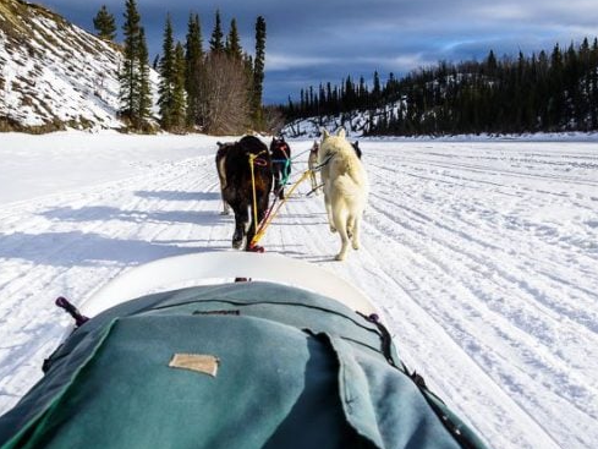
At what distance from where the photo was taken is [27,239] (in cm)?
652

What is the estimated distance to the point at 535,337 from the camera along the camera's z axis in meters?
3.80

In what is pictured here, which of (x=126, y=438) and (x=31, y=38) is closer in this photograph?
(x=126, y=438)

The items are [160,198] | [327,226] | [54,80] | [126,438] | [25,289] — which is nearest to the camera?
[126,438]

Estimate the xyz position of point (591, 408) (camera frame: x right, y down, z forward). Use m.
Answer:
(1.62, 1.02, 2.89)

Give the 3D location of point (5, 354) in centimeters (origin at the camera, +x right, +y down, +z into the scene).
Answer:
(-201, 89, 329)

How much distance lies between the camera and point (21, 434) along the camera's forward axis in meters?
0.97

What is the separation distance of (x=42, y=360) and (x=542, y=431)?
302cm

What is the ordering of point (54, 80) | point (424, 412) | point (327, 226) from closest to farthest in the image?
point (424, 412) → point (327, 226) → point (54, 80)

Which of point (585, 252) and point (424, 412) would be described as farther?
point (585, 252)

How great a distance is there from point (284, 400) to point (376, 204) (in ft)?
30.4

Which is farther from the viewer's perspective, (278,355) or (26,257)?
(26,257)

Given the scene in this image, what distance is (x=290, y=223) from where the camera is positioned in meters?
8.47

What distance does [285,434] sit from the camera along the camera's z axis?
108 cm

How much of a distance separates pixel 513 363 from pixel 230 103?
203ft

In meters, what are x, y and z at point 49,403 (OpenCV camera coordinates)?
(-0.53, 0.38, 1.02)

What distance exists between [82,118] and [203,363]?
146 feet

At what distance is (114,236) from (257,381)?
20.9 feet

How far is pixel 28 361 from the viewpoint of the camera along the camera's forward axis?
10.5 feet

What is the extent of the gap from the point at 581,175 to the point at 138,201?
11.6 meters

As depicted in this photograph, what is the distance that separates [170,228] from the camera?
7.83 meters

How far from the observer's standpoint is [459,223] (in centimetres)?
808

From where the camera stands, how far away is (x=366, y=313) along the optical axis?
215cm
